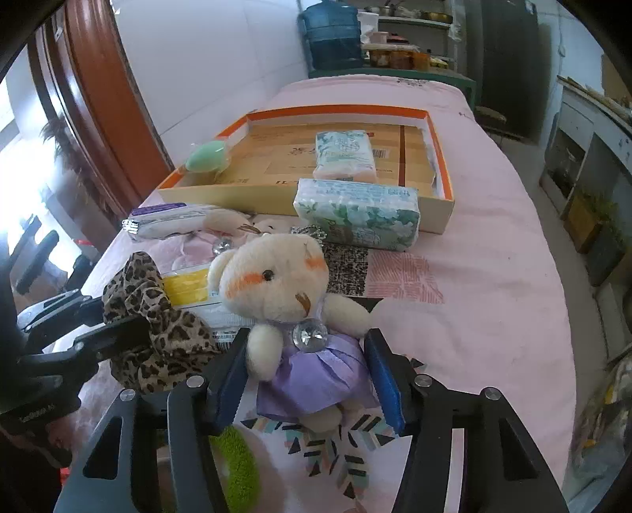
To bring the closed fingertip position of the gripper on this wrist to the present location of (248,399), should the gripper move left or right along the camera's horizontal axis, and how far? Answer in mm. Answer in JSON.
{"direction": "left", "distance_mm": 37}

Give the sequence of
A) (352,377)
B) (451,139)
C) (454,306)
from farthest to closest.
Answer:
(451,139) → (454,306) → (352,377)

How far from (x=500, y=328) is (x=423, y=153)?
20.9 cm

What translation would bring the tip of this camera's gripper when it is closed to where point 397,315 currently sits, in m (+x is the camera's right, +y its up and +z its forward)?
(0.051, 0.009, 0.010)

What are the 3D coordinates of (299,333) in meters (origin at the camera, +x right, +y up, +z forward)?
(-0.005, -0.027, 0.101)

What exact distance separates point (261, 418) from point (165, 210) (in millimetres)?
165

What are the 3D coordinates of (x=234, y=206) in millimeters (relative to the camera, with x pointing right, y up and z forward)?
(-72, 60, 219)

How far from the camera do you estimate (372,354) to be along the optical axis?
9.8 centimetres

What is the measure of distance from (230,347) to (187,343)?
1.47 inches

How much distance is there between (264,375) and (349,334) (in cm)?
4.3

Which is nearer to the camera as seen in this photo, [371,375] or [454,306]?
[371,375]

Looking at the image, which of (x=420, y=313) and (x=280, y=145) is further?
(x=280, y=145)

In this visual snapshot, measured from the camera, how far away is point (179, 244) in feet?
0.698

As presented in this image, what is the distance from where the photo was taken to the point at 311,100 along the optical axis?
0.456 m

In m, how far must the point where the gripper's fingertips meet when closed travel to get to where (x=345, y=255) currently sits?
0.066

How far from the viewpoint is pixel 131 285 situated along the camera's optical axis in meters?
0.126

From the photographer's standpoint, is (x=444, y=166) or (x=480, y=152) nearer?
(x=444, y=166)

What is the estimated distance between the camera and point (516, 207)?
0.176 metres

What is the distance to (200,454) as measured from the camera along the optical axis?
4.4 cm

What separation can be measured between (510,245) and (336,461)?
0.662 feet

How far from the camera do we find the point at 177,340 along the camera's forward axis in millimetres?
113

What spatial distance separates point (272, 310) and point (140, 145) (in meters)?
0.373

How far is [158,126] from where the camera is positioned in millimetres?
297

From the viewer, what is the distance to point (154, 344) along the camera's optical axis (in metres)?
0.111

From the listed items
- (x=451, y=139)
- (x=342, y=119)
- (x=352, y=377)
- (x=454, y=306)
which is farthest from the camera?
(x=342, y=119)

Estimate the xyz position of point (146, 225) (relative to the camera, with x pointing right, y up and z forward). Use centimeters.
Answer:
(-12.8, 3.5, 15.6)

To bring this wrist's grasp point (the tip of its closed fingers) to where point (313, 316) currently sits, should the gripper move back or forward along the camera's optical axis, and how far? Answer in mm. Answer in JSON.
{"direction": "back", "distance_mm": 25}
